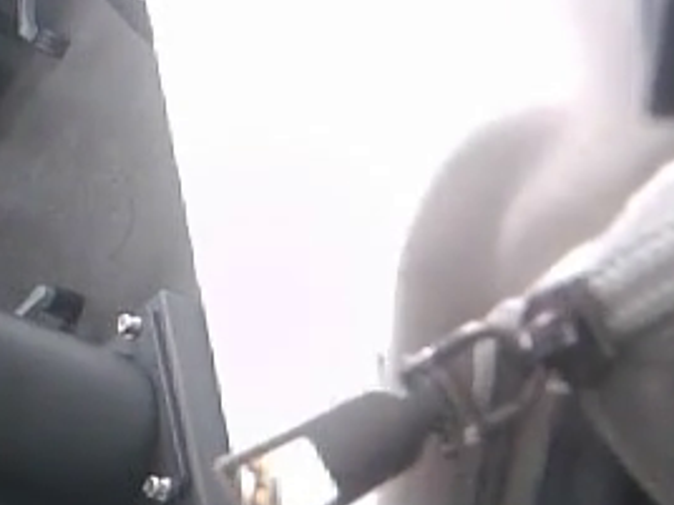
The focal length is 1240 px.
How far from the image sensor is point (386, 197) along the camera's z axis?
0.384m

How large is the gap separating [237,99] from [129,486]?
159mm

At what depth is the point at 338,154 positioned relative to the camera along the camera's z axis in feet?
1.351

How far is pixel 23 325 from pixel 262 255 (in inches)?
3.36

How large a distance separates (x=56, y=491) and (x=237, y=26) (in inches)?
8.11

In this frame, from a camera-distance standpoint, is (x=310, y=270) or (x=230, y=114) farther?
(x=230, y=114)

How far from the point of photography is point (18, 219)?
2394mm

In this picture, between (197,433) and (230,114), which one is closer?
(197,433)

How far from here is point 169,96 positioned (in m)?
0.518

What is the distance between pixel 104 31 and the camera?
239.0 cm

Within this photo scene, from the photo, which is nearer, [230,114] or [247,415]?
[247,415]

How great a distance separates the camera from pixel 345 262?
1.271 ft

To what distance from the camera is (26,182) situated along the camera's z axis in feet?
7.952

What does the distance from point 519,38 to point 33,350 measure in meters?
0.175

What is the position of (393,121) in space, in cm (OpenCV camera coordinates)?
(1.8, -4.1, 39.6)

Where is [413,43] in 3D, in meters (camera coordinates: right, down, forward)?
(0.024, -0.067, 0.404)

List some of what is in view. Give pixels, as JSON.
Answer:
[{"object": "zipper slider", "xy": [494, 360]}]

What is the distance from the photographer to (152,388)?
414 mm
